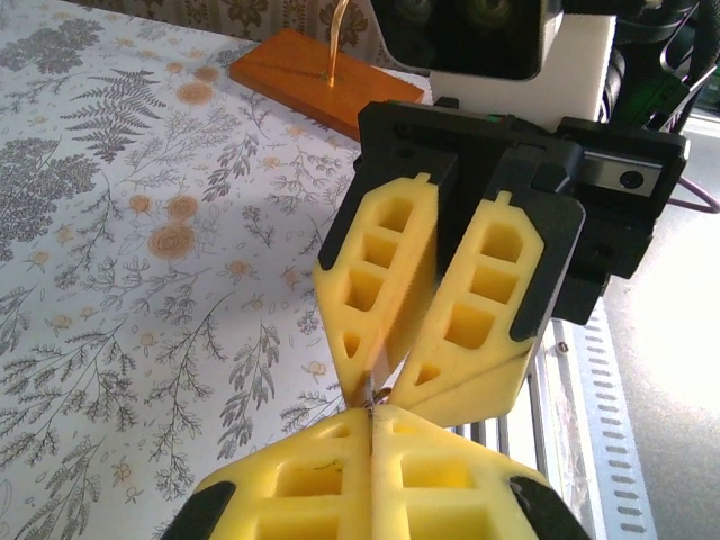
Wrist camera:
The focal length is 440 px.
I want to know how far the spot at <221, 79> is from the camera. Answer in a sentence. From the lens, the spot at <221, 79> is about 53.3 cm away.
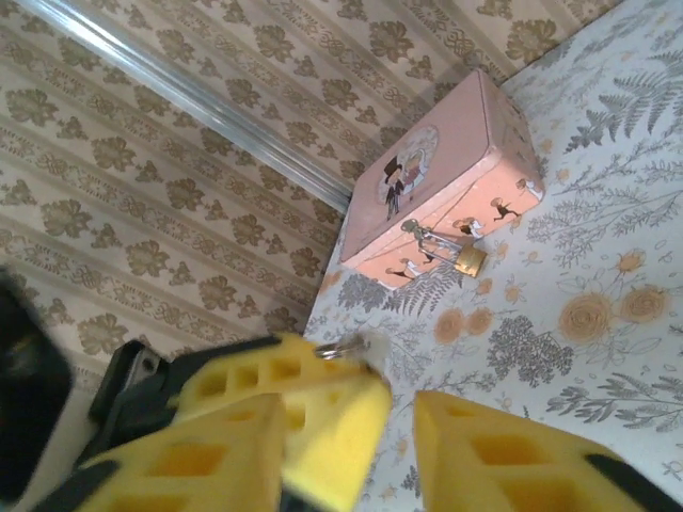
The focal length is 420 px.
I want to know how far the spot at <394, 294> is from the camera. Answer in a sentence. From the lens, the spot at <394, 294> is about 56.5 cm away.
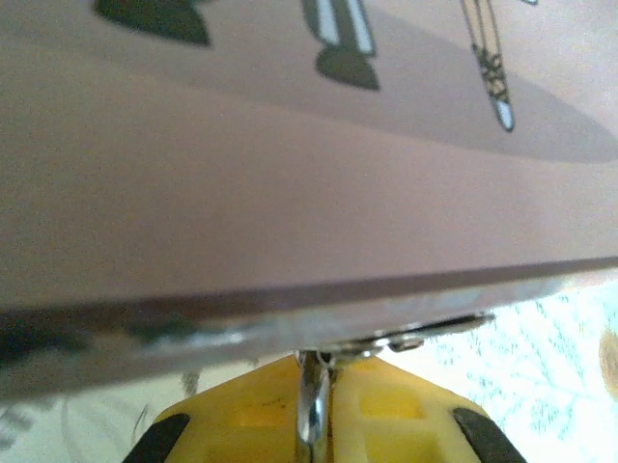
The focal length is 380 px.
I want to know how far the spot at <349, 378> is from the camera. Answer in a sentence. From the lens, the spot at <349, 378> is about 7.4 cm away.
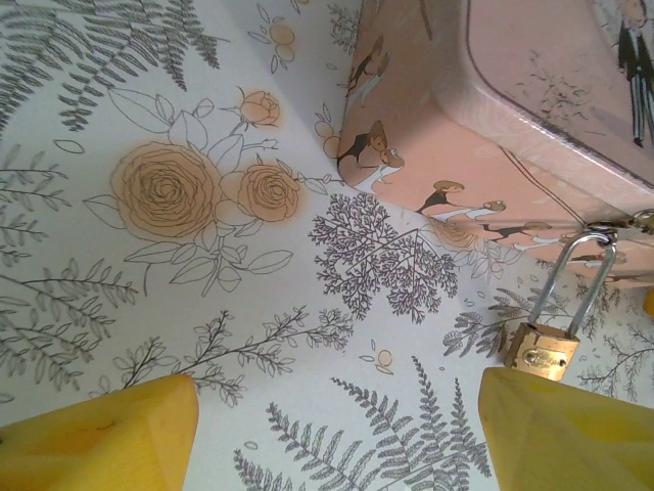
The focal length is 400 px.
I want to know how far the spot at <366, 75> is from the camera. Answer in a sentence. From the lens, the spot at <366, 75> is about 18.6 cm away.
